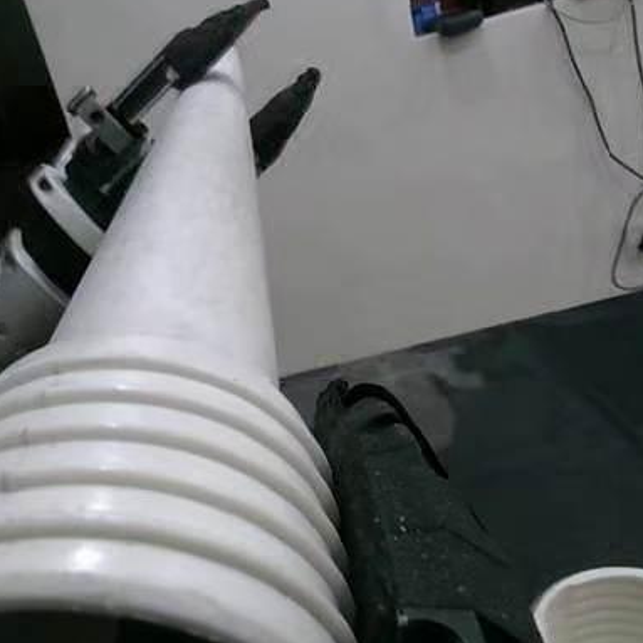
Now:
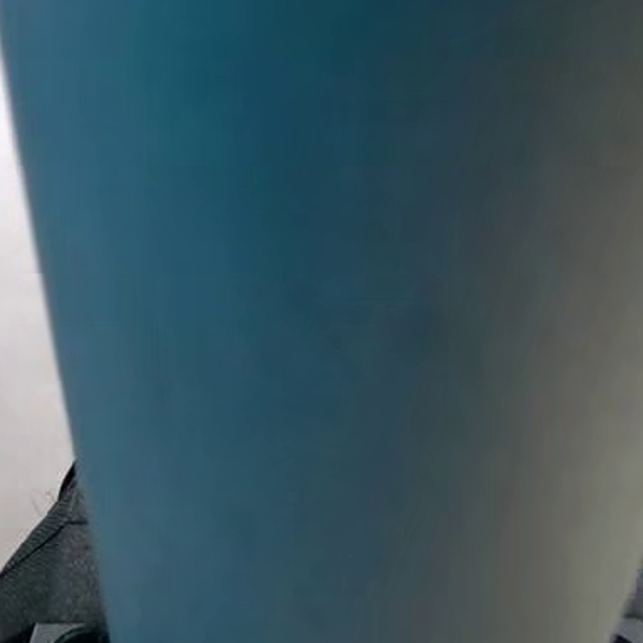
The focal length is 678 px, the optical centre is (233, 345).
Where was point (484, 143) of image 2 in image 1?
out of view
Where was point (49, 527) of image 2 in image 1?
on the gripper
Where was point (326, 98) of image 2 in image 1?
out of view
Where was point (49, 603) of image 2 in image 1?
on the gripper
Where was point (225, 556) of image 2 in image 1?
out of view
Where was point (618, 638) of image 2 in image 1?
on the gripper
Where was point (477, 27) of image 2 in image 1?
out of view
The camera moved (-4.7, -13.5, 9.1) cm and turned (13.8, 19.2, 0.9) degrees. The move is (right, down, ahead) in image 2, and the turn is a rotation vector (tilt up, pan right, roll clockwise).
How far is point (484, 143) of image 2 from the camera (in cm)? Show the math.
In image 1: out of view, so can't triangulate
Depth ≈ 4.2 cm
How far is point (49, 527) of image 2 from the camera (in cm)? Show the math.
In image 1: it moves with the camera, so can't triangulate
Depth ≈ 8.1 cm
